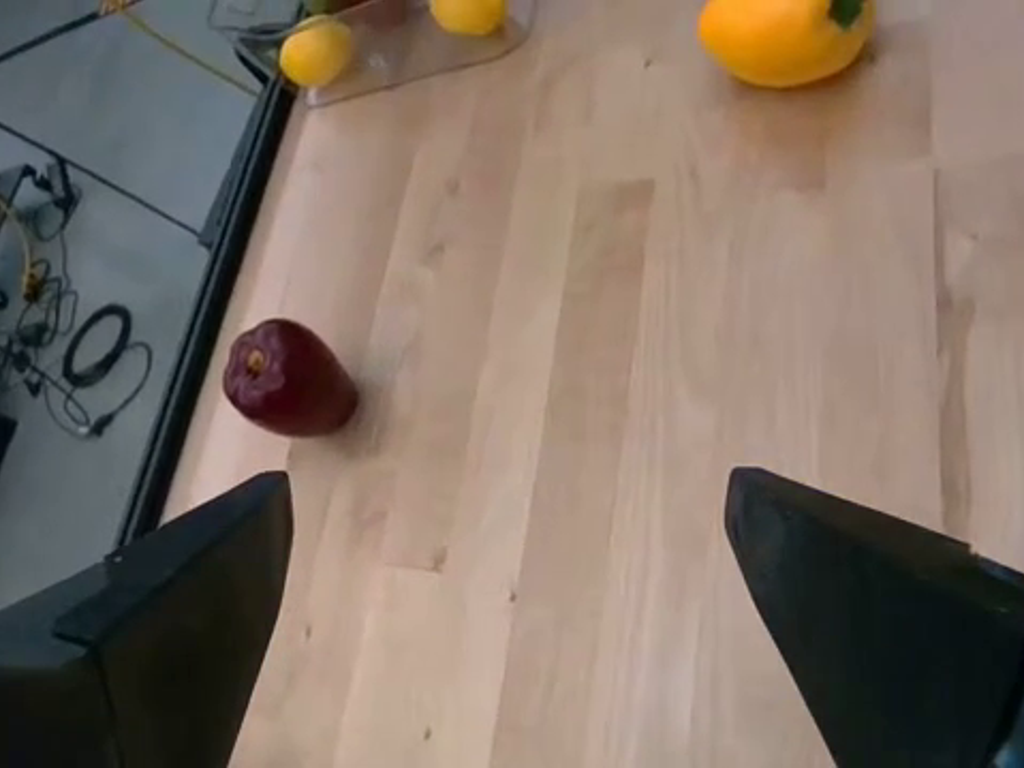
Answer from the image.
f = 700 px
Operator: Judging by the image, how wide do you think the dark red apple near (x=287, y=381) is?
Robot: Approximately 8.3 cm.
Operator: Please tell me the depth of the lemon near (x=319, y=43) as seen from the camera.
Robot: Approximately 57.8 cm.
Operator: Let me check the distance from the dark red apple near (x=287, y=381) to the lemon near (x=319, y=43).
Robot: Approximately 32.9 cm.
